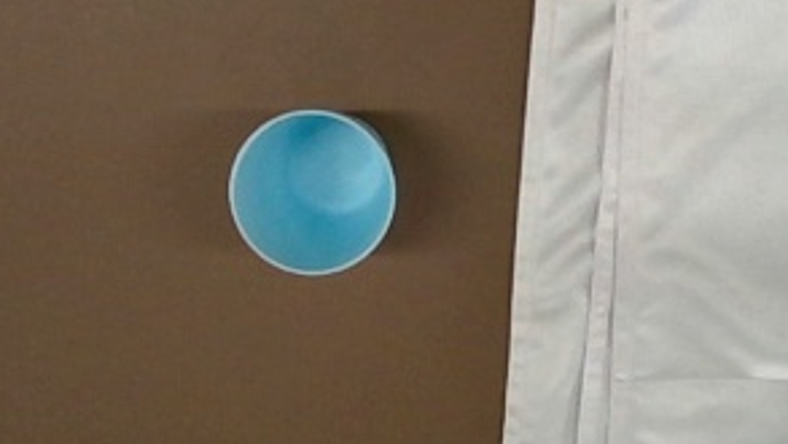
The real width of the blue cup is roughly 8.6 cm.
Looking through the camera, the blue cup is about 55.6 cm away.
